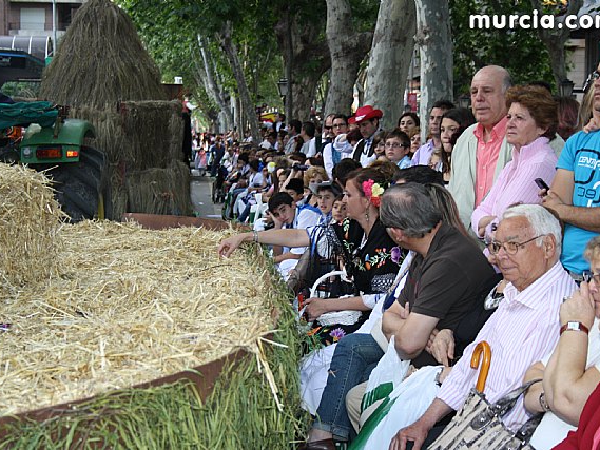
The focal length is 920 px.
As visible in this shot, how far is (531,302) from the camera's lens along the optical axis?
364 cm

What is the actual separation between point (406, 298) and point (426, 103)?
15.4ft

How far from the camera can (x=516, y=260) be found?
12.2 feet

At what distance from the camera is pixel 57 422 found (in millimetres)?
2538

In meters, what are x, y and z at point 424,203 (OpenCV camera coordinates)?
(0.61, -0.10, 4.55)

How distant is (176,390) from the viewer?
277cm

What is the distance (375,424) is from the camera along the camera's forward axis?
4070 millimetres

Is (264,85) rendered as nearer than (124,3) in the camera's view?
No

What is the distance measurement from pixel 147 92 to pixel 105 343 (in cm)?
1011

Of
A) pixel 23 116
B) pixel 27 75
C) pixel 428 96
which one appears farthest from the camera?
pixel 27 75

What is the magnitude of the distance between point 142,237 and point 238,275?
1.48 m

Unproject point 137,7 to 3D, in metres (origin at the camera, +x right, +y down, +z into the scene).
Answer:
(-4.32, -5.78, 24.53)

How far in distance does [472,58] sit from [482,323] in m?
21.8

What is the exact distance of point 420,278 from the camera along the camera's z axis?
14.6ft

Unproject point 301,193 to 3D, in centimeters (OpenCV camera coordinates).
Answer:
(1, -33, 979)

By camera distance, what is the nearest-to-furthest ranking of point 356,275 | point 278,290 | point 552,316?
point 552,316, point 278,290, point 356,275

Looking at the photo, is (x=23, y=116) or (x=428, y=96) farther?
(x=428, y=96)

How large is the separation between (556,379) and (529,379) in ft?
1.32

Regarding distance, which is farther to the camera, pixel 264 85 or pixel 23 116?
pixel 264 85

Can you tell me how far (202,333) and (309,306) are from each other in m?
2.34

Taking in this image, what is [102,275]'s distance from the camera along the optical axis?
4521 mm

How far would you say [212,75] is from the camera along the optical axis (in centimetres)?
3540

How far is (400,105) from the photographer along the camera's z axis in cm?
1241
